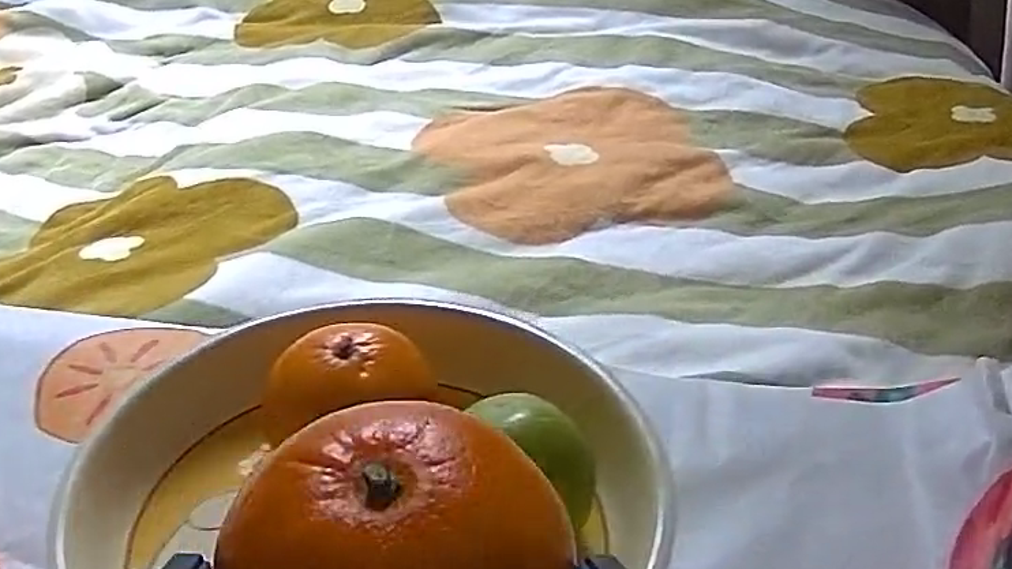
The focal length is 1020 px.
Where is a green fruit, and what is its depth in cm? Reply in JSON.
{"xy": [573, 452], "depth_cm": 30.5}
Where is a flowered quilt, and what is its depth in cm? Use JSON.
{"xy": [686, 169], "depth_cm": 86.2}
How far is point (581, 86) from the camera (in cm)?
99.9
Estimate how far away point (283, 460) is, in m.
0.14
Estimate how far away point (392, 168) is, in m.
0.89
